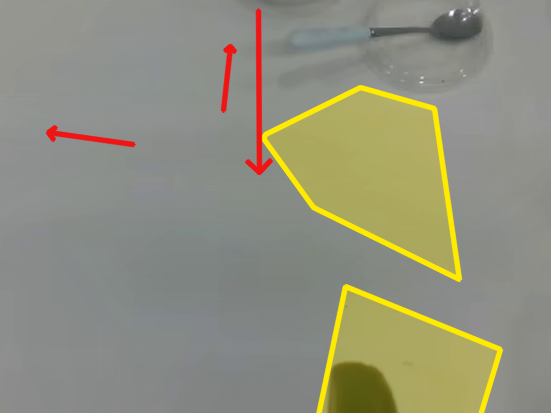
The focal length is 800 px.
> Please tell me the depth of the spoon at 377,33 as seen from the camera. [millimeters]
582 mm
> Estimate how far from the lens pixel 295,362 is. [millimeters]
473 mm
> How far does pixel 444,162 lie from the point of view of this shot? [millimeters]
537 mm
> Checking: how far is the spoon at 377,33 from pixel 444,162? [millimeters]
111 mm
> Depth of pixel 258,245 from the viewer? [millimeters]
509 mm
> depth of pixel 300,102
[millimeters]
558 mm
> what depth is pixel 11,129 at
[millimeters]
547 mm
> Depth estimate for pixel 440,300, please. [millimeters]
494 mm
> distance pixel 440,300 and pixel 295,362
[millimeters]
97 mm
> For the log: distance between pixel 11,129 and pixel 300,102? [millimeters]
199 mm
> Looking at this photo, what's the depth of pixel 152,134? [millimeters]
546 mm
